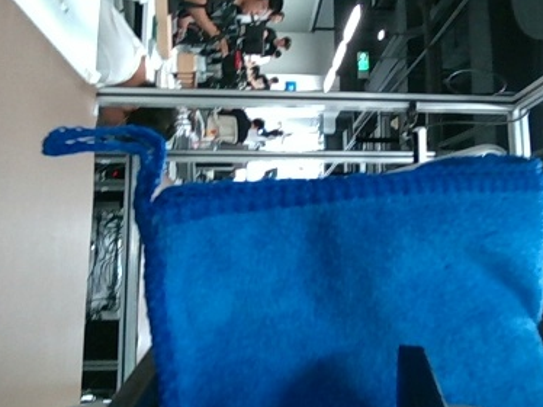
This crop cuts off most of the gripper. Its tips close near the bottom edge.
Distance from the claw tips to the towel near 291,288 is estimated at 36 mm.
